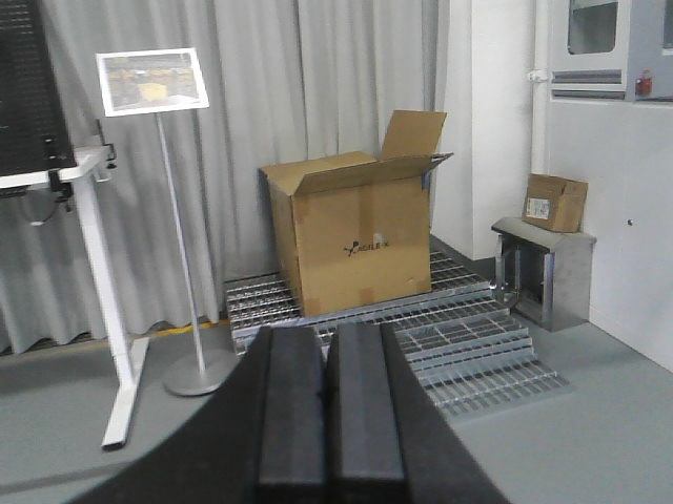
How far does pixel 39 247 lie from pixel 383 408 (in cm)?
229.3

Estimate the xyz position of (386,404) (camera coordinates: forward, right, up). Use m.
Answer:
(0.087, 0.010, -0.029)

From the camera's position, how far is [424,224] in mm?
1855

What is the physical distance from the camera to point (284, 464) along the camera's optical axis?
7.4cm

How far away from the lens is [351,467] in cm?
7.3

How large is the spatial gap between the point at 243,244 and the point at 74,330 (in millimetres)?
801

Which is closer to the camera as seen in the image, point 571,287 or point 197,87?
point 197,87

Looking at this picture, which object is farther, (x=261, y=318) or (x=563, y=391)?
(x=261, y=318)

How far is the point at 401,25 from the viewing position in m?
2.181

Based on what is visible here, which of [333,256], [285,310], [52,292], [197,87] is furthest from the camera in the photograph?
[52,292]

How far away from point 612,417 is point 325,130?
4.929 feet

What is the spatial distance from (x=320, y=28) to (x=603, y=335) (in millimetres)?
1638

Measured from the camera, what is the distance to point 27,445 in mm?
1631

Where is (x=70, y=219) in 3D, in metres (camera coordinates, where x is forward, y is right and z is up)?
(2.086, -1.013, 0.038)

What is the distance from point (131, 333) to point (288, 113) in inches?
45.52

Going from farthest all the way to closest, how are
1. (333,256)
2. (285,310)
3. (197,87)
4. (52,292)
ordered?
(52,292) → (285,310) → (333,256) → (197,87)

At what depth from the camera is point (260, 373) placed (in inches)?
3.74

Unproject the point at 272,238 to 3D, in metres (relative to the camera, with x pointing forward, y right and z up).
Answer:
(2.401, -0.241, -0.044)

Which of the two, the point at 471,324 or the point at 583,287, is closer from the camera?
the point at 471,324

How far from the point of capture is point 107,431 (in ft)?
5.316

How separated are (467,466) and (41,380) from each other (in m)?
2.284

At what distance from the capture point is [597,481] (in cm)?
131.0

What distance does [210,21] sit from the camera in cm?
208.2
